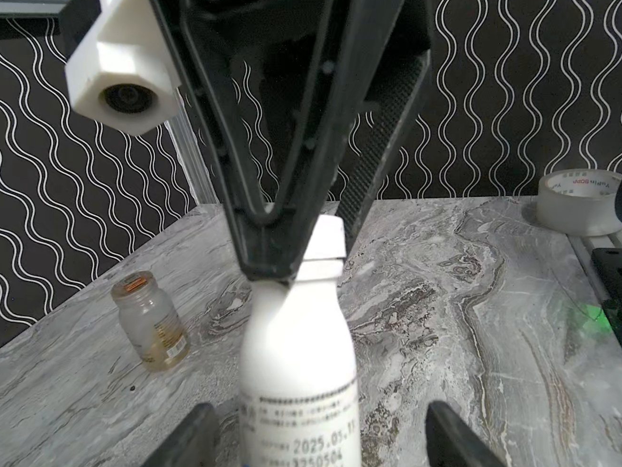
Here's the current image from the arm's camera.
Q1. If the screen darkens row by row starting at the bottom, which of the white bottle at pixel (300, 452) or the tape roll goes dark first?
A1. the white bottle

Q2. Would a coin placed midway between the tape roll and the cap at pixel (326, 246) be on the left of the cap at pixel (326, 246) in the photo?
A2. no

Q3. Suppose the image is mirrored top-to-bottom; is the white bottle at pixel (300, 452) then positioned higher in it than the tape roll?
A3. yes

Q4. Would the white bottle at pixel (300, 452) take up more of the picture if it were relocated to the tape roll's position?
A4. no

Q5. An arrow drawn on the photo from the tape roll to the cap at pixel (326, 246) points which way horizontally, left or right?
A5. left

